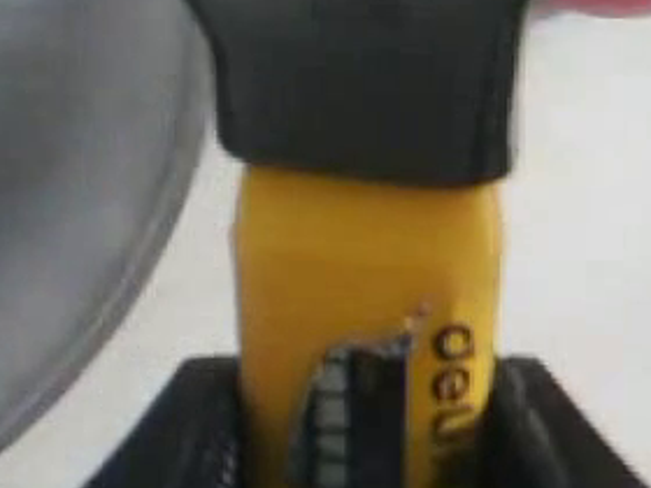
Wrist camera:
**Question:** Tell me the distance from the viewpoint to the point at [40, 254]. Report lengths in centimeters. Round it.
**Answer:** 22 cm.

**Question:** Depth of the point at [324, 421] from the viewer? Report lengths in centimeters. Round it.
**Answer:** 10 cm.

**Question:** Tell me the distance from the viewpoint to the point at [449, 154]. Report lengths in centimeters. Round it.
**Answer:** 9 cm.

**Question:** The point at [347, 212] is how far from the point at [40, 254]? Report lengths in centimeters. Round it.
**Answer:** 14 cm.

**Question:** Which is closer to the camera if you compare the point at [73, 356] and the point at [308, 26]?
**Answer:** The point at [308, 26].

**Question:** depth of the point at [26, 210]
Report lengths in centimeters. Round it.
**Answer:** 22 cm.

